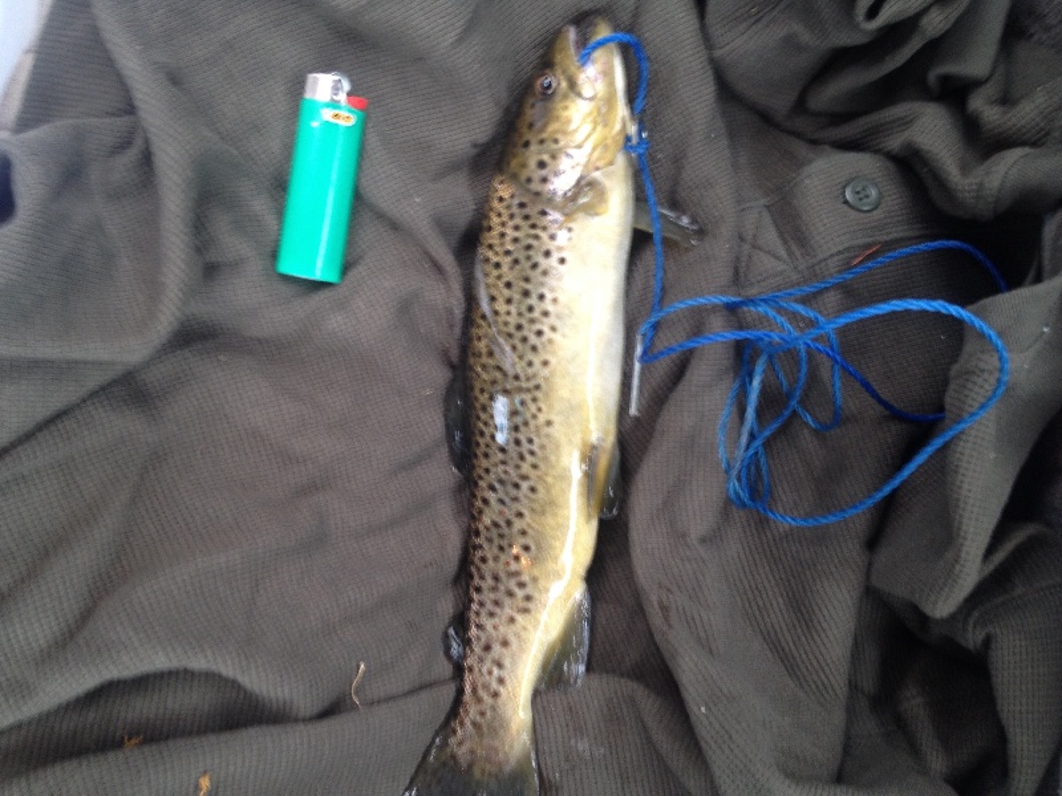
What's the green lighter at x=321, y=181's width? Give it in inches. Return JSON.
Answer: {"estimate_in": 0.9}
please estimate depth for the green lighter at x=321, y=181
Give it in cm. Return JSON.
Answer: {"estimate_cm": 38.9}
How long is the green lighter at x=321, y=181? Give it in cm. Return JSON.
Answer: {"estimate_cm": 7.9}
